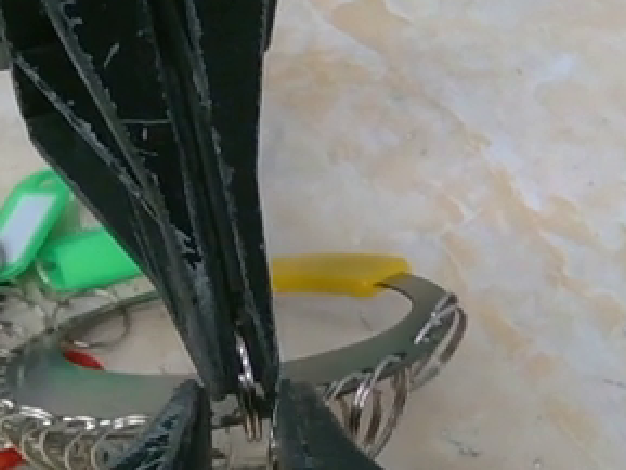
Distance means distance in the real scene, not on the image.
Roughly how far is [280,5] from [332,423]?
0.269 m

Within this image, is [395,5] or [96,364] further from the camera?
[395,5]

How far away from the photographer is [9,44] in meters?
0.165

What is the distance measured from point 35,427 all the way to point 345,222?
0.442 ft

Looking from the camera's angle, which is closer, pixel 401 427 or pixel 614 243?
pixel 401 427

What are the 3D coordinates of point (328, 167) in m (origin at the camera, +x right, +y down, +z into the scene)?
(0.005, -0.023, 0.301)

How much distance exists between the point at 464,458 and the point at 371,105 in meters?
0.143

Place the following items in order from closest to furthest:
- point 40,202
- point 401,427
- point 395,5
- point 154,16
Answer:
1. point 154,16
2. point 401,427
3. point 40,202
4. point 395,5

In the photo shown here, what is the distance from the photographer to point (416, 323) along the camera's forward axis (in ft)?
0.603

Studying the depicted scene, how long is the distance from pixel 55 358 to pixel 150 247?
0.241ft

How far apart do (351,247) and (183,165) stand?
0.456ft

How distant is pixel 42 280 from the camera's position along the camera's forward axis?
0.261 meters

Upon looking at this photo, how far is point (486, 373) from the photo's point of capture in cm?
25.1

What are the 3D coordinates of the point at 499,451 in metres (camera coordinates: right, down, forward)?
(0.051, 0.060, 0.235)

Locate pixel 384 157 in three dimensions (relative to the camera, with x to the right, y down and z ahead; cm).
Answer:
(2.5, -2.7, 30.5)

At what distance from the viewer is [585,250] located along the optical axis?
281 mm

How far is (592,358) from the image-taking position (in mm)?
255

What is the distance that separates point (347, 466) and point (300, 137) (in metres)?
0.218

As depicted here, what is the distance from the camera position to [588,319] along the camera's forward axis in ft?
0.865

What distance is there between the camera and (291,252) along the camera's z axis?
276 millimetres

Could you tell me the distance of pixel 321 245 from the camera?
0.279 m

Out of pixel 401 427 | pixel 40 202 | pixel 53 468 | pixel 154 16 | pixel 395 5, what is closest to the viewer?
pixel 154 16

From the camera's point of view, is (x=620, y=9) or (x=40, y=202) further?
(x=620, y=9)
